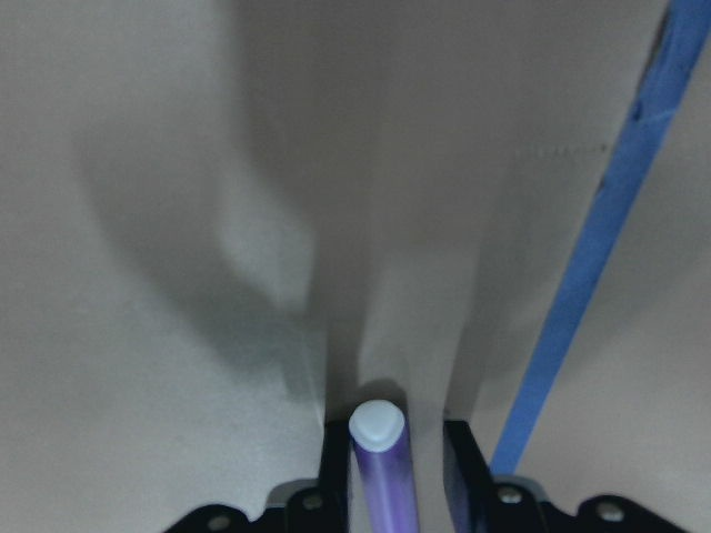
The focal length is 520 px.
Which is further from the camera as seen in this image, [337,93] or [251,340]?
[251,340]

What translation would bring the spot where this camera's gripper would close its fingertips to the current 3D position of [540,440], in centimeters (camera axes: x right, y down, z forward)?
(4.6, -0.2, 0.6)

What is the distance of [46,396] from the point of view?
0.131m

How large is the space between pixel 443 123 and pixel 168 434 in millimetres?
112

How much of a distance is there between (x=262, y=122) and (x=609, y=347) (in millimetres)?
112

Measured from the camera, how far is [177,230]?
108 millimetres

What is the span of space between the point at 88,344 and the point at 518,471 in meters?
0.140

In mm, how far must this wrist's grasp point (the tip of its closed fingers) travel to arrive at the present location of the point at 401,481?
11

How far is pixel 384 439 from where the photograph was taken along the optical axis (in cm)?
14.1

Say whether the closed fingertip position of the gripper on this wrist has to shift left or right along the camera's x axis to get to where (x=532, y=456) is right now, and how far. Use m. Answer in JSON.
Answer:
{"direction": "right", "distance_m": 0.046}

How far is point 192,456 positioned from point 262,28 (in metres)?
0.120

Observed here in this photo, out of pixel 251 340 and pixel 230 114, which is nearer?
pixel 230 114

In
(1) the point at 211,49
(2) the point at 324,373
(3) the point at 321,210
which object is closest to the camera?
(1) the point at 211,49

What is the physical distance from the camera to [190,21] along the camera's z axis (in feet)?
0.281

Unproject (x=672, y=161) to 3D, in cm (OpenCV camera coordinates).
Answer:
(6.8, -2.3, 11.2)

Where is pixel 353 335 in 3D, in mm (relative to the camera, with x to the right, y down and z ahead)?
(-1, 17, 131)

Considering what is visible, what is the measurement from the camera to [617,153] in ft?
0.357

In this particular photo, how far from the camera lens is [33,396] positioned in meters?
0.131

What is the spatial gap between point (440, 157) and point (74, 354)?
9.8 cm

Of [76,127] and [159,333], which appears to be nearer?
[76,127]

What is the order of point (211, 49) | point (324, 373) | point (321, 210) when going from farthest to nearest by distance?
1. point (324, 373)
2. point (321, 210)
3. point (211, 49)

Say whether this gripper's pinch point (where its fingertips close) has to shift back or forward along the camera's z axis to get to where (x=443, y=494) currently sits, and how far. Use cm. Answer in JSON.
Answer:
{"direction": "forward", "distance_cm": 1.9}

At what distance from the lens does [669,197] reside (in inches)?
4.60

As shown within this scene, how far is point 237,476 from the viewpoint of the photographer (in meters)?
0.160

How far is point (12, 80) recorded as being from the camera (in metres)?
0.088

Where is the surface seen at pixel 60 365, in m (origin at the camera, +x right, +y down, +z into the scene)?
(-0.073, 0.024, 0.126)

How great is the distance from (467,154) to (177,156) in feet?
0.188
